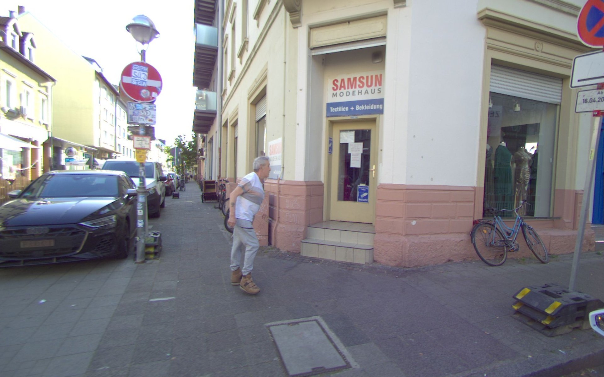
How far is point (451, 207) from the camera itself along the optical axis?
519 cm

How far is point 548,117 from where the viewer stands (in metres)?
6.56

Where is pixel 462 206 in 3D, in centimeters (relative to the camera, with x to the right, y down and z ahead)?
(270, 26, 529)

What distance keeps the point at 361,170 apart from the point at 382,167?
642cm

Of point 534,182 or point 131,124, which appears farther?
point 534,182

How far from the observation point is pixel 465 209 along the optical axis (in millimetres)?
5305

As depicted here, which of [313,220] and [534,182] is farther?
[534,182]

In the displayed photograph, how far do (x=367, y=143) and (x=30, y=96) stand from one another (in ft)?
85.3

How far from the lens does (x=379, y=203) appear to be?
4960 millimetres

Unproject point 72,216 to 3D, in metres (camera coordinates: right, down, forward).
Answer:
(-3.18, 0.34, 4.26)

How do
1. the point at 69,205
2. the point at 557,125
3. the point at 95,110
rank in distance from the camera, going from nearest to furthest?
the point at 69,205 < the point at 557,125 < the point at 95,110

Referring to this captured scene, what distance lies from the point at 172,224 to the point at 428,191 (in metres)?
6.13

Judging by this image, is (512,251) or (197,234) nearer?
(512,251)

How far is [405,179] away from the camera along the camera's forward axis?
4.90 metres

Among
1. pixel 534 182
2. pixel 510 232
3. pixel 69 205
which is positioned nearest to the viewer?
pixel 69 205

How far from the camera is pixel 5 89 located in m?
19.1

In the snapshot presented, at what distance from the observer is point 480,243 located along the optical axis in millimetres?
5376

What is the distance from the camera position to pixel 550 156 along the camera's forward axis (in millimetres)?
6446

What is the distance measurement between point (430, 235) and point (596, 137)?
18.1ft

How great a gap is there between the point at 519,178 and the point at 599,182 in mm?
1634

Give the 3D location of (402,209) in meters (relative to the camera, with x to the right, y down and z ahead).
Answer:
(1.53, 0.28, 4.84)

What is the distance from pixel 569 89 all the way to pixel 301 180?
3737mm

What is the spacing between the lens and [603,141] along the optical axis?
7.09 metres
